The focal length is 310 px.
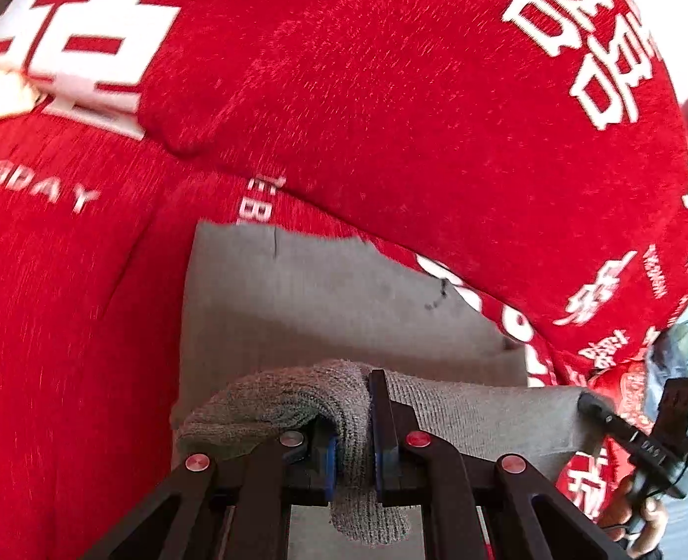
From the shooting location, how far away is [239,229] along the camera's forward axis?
25.4 cm

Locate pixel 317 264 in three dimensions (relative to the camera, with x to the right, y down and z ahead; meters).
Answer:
(-0.024, -0.015, 0.282)

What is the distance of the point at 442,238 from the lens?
1.064 feet

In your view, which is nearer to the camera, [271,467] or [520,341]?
[271,467]

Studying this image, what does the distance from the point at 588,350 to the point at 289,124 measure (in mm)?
812

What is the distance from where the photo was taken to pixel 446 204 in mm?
287

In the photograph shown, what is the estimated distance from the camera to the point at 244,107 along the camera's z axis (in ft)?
0.75

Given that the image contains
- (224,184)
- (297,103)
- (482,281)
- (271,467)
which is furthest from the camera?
(482,281)

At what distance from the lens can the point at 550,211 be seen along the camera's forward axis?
0.29 meters

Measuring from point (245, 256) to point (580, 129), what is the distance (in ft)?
1.19

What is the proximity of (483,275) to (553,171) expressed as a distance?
0.17m

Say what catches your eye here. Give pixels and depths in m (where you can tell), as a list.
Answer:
- ribbed knit band (477,408)
- grey garment (327,309): 0.264 m

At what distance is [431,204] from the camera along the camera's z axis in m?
0.29

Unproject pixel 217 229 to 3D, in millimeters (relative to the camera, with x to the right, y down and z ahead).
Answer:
(-108, -44, 242)

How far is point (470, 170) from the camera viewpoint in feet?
0.84

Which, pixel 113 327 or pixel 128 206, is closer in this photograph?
pixel 113 327

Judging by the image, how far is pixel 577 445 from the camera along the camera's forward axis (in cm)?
17.3

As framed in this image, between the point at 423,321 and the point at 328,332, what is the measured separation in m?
0.12
